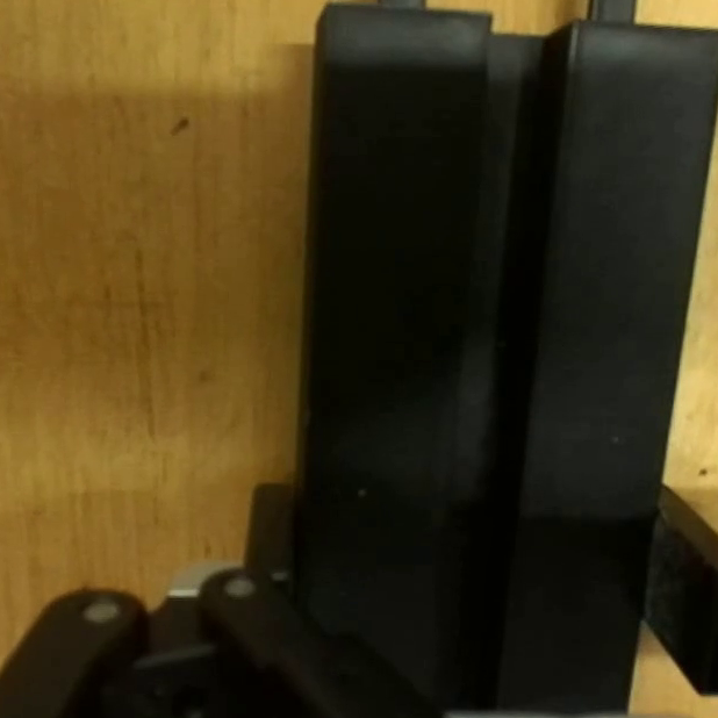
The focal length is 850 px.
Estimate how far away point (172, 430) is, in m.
0.17
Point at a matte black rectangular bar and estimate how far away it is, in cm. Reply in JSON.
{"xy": [630, 77], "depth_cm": 13.2}
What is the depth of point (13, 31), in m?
0.15
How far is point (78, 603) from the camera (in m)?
0.11
